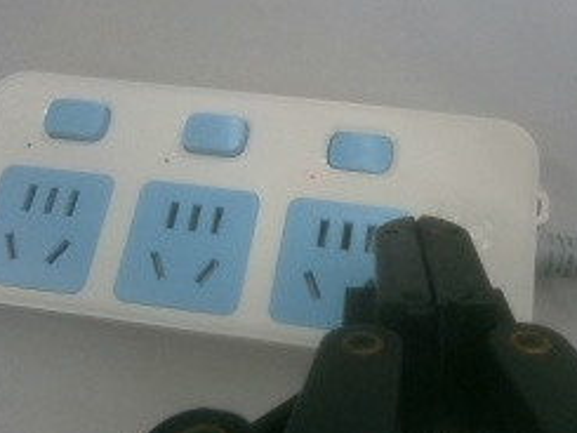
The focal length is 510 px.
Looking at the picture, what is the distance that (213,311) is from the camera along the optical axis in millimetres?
137

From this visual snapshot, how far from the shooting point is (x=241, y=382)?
159mm

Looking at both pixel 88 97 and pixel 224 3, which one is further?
pixel 224 3

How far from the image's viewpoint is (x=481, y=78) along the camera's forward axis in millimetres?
174

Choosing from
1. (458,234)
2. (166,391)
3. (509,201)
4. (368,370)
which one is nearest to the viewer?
(368,370)

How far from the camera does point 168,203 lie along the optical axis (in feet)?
0.486

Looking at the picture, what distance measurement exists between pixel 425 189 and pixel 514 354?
3.03 inches

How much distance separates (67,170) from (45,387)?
68 millimetres

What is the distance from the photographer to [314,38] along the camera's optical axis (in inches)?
7.50

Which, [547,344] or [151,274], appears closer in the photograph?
[547,344]

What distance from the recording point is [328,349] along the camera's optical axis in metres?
0.071

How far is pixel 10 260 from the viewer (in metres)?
0.152

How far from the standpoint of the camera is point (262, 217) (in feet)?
0.467

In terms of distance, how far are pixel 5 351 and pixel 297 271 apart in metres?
0.102

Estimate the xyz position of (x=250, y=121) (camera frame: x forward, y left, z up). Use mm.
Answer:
(152, 10, 28)

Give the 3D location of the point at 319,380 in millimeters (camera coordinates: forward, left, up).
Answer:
(64, -4, -21)

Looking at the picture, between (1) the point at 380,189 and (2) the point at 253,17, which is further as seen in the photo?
(2) the point at 253,17

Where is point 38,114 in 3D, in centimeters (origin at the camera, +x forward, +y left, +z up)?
(16.5, 7.2, 3.0)

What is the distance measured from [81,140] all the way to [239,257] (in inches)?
2.36

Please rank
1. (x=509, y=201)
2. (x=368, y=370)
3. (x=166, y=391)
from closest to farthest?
(x=368, y=370) → (x=509, y=201) → (x=166, y=391)

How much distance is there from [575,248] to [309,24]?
0.123 meters

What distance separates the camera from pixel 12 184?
15.9 cm
